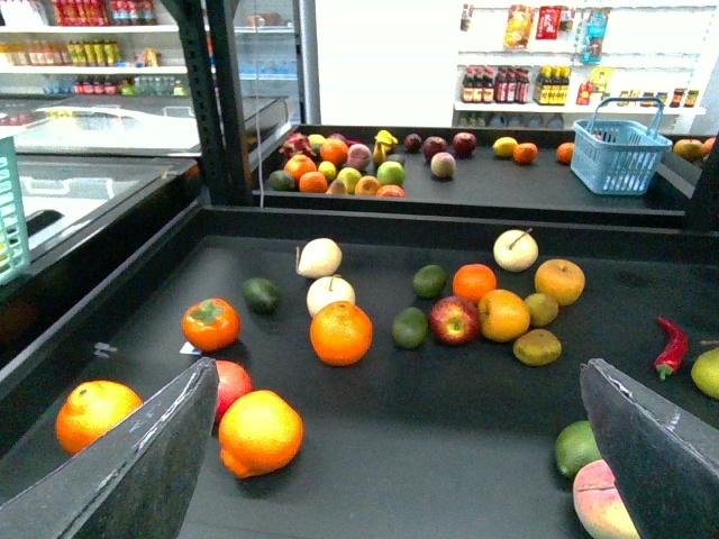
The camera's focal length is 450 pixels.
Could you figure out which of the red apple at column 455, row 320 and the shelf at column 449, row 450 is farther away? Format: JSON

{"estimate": "red apple"}

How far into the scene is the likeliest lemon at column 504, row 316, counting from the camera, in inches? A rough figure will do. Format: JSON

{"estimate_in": 29}

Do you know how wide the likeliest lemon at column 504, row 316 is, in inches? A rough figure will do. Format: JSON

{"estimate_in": 3}

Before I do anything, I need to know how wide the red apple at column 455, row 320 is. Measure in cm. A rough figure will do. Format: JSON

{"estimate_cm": 8}

